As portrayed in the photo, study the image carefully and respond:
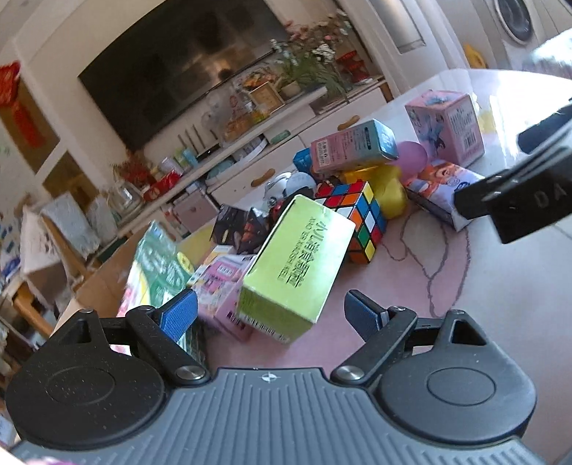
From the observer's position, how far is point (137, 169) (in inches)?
59.87

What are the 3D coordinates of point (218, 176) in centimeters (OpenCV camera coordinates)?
(-35.4, -29.5, 138.9)

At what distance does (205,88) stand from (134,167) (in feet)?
2.211

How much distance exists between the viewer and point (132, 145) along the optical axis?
4.796ft

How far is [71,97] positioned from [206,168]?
3.948 feet

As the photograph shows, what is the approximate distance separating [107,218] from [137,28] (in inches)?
50.55

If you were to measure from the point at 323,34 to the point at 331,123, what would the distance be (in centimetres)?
55.5

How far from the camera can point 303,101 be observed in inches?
48.65

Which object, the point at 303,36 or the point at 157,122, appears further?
the point at 157,122

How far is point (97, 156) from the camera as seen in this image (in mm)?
1495

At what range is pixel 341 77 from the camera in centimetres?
128.1

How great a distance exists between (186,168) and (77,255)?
91.1 centimetres

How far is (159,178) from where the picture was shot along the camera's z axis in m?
1.509

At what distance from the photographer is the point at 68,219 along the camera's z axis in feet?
4.316

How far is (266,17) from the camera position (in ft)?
3.916

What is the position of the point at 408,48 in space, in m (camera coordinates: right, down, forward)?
(0.622, -0.903, 1.016)

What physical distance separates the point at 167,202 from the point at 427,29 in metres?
1.682

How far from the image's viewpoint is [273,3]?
3.867 ft

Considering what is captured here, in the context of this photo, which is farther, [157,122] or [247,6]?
[157,122]

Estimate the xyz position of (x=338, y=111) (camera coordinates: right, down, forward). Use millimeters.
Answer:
(267, -598, 1247)
